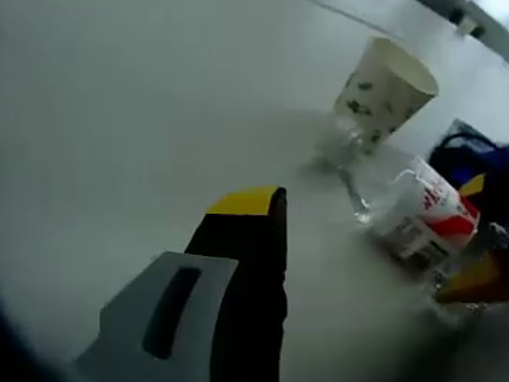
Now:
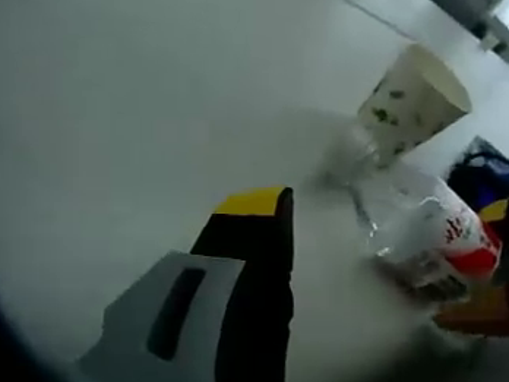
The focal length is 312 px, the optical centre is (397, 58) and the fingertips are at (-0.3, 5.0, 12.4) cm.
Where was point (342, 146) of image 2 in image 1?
[328, 135]
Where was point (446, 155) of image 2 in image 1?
[427, 139]
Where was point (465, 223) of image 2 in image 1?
[443, 193]
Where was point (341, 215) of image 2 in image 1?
[332, 198]
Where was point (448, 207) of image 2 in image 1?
[426, 180]
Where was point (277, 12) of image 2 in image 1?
[251, 22]
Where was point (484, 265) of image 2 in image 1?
[462, 231]
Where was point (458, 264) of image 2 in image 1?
[438, 229]
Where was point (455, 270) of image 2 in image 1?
[436, 235]
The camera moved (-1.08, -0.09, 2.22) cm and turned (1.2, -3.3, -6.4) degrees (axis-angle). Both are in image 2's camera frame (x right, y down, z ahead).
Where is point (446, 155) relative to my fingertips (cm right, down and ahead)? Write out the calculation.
In image 1: (427, 139)
Lens distortion: too large to triangulate
Depth ≈ 32.9 cm
Right of the camera ≈ 5.5 cm
Down from the camera ≈ 10.7 cm
Offset = (right, down, depth) − fingertips = (5.5, 10.7, 32.9) − (-0.3, 5.0, 12.4) = (5.8, 5.7, 20.5) cm
If I closed now, would that point be between the fingertips? no
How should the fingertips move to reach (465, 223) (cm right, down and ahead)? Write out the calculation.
In image 1: (443, 193)
Lens distortion: too large to triangulate
Depth ≈ 15.1 cm
Right of the camera ≈ 3.8 cm
Down from the camera ≈ 9.0 cm
Offset = (right, down, depth) − fingertips = (3.8, 9.0, 15.1) − (-0.3, 5.0, 12.4) = (4.1, 4.0, 2.7) cm
If I closed now, would that point be between the fingertips? no
